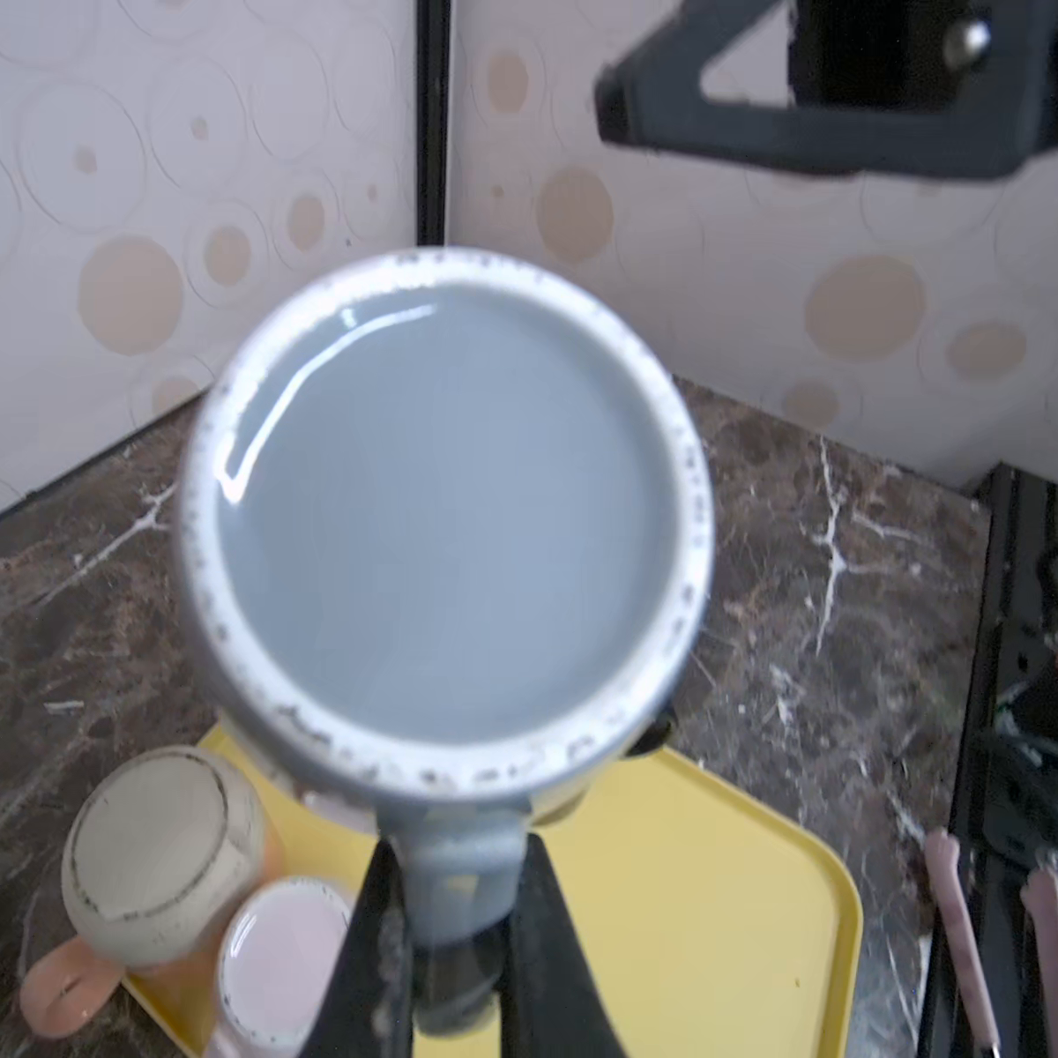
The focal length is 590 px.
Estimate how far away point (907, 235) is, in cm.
55.3
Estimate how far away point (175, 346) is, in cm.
62.4
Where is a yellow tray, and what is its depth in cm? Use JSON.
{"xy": [711, 897], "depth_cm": 34.6}
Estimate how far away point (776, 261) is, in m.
0.630
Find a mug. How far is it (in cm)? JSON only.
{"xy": [465, 460], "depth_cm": 6.1}
